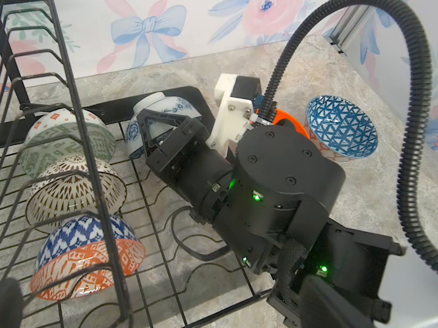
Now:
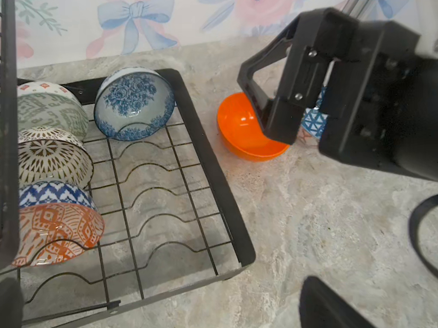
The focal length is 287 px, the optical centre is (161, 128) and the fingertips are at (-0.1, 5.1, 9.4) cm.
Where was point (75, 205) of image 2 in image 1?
[122, 240]
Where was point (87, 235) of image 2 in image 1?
[124, 263]
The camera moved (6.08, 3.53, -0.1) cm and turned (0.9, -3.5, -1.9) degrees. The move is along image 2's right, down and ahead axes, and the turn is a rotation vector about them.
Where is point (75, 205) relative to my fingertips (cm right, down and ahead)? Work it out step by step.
Same point in image 1: (122, 240)
Lens distortion: small
Corrected for the turn = (122, 240) rotated by (-0.9, 3.5, 1.9) degrees = (136, 243)
Disparity in x = 136 − 75 = 61 px
Pixels from centre = 136 − 161 = -25 px
Depth = (focal length × move right − pixels from centre × move ahead) / disparity = (287 × 6.08 − (-25) × (-0.1)) / 61 = (1744.96 − 2.5) / 61 = 1742.46 / 61 = 28.6 cm
Right of the camera ≈ -8.6 cm
Down from the camera ≈ 7.1 cm
From the fingertips = (right, down, depth) − fingertips = (-8.6, 7.1, 28.6) − (-0.1, 5.1, 9.4) = (-8.5, 2.0, 19.2) cm
Would closing now pinch that exact spot? no
